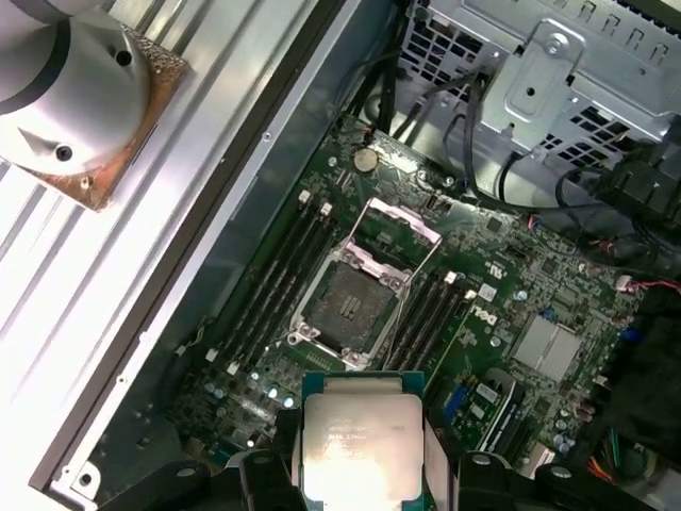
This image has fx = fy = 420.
**Question:** Please report the distance between the lens and the spot at pixel x=504, y=149. Measure in cm.
**Answer:** 37.6

**Question:** How distant is the spot at pixel x=328, y=203 from the spot at pixel x=356, y=114? Measure in cm.
**Answer:** 9.5

**Question:** Assess if the spot at pixel x=600, y=483 is at a larger distance from the camera than the spot at pixel x=300, y=440. Yes or no?
**Answer:** no

**Question:** Distance of the spot at pixel x=286, y=310 relative to the spot at pixel x=504, y=149? Measure in cm.
**Answer:** 23.9

**Question:** Camera-to-spot at pixel x=356, y=114 range? Measure in cm.
**Answer:** 37.6

**Question:** How far apart are the spot at pixel x=600, y=483 and the spot at pixel x=425, y=241 in real space, point to point? Measure in cm.
**Answer:** 26.7

